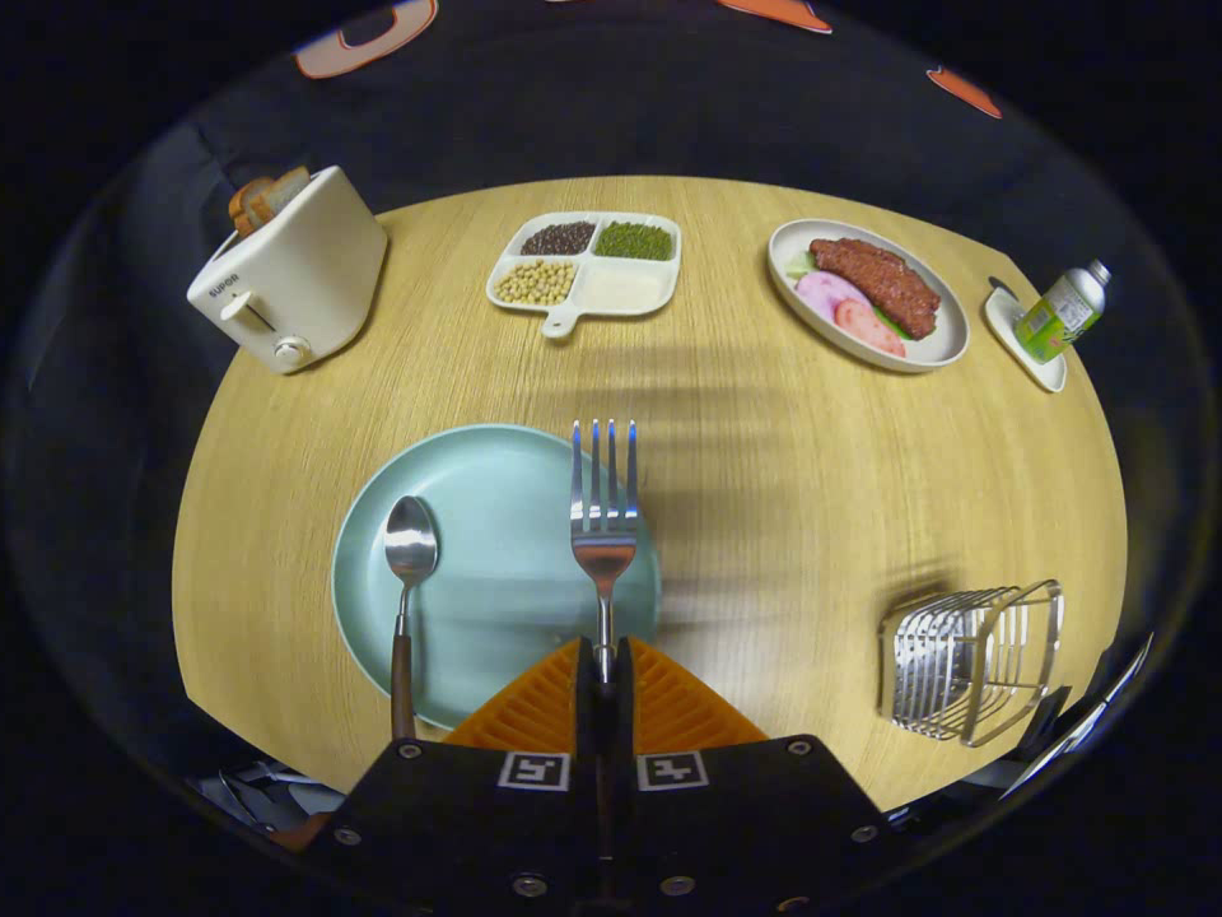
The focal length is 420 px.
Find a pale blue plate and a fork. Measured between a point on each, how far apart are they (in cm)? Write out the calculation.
Pale blue plate: at (502, 606), depth ≈ 24.2 cm
Fork: at (598, 555), depth ≈ 15.6 cm
Offset in the image plane ≈ 8.5 cm
Depth offset = 24.2 - 15.6 = 8.6 cm
Distance = √(offset in the image plane² + depth offset²) = √(8.5² + 8.6²) = 12.1 cm
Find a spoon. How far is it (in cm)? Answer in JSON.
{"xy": [411, 536], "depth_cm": 25.3}
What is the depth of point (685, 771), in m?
0.06
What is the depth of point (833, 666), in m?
0.21
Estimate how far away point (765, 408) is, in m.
0.28
